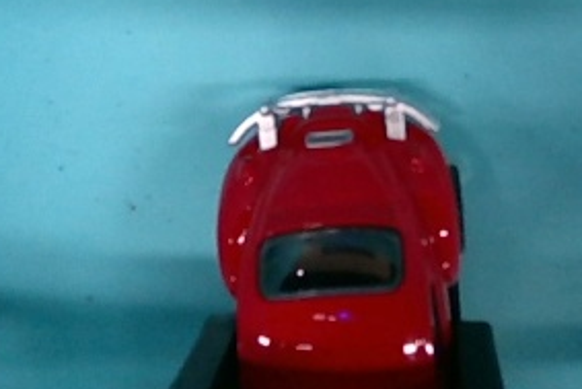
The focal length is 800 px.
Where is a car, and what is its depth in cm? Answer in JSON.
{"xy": [340, 206], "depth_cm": 13.0}
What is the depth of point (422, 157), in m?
0.141
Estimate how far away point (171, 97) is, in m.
0.163
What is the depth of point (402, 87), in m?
0.163
